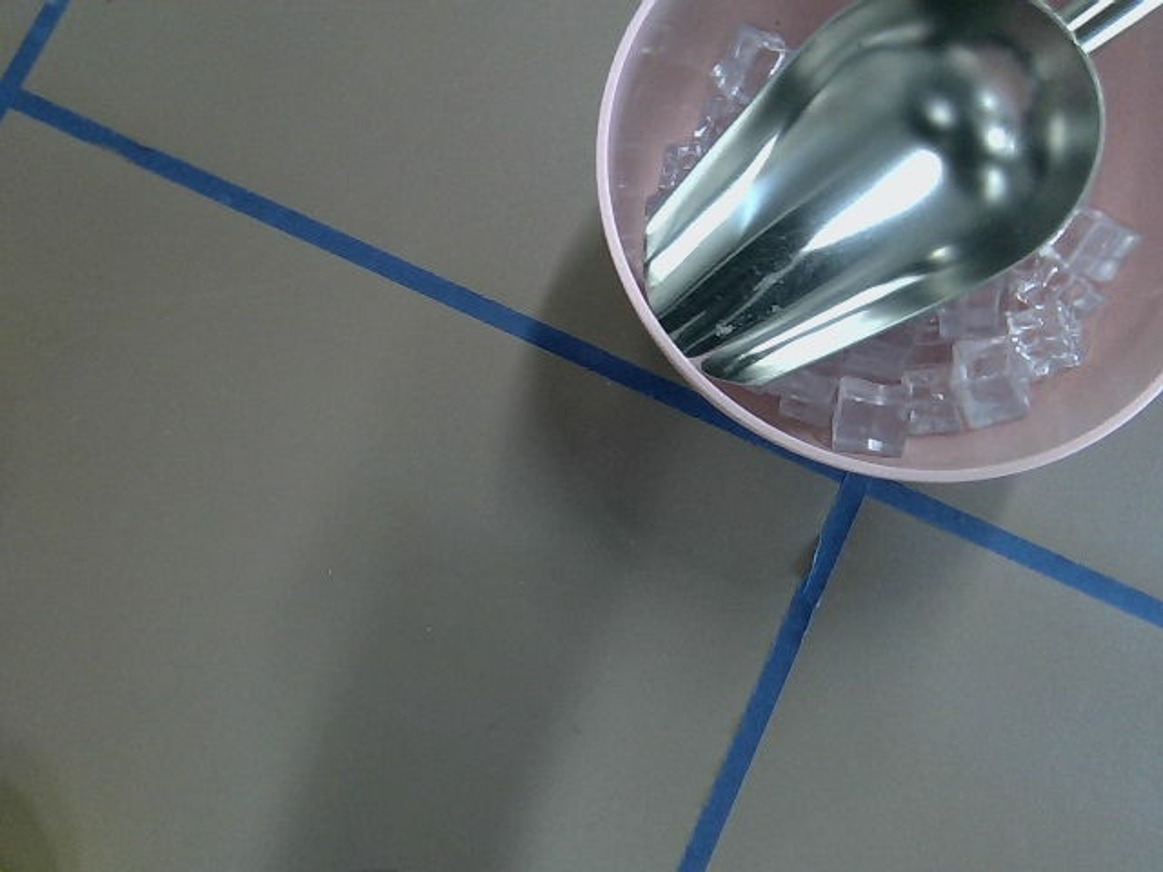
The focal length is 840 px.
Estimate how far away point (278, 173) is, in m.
0.358
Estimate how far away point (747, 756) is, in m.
0.331
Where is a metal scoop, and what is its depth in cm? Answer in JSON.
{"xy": [871, 184], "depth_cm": 27.8}
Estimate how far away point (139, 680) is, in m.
0.335
